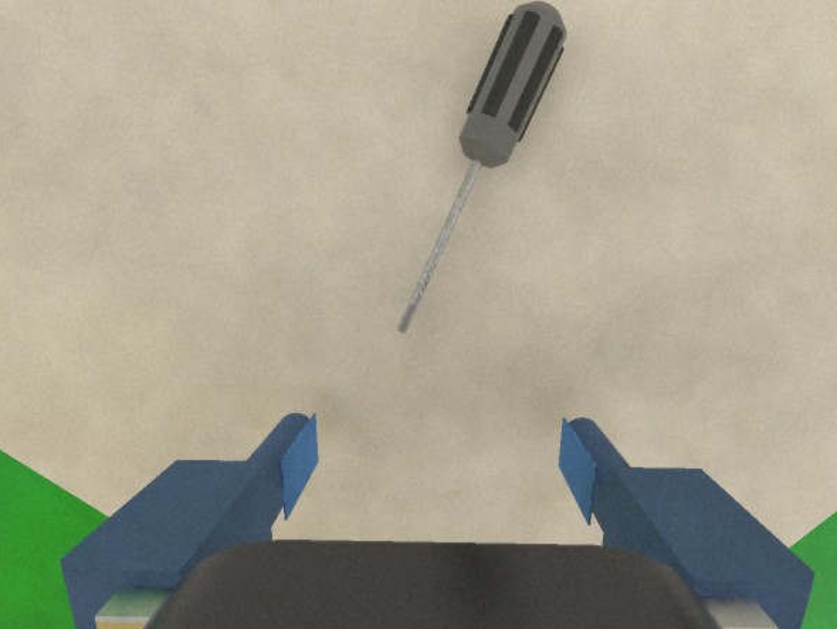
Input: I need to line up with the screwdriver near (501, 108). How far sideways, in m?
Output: right by 0.017 meters
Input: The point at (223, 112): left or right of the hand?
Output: left
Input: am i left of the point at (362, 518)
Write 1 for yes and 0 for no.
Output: 0
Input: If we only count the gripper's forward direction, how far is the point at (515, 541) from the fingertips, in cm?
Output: about 1.6 centimeters
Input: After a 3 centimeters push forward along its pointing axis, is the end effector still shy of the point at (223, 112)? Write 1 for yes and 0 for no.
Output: 0
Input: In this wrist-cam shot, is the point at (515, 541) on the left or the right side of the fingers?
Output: right
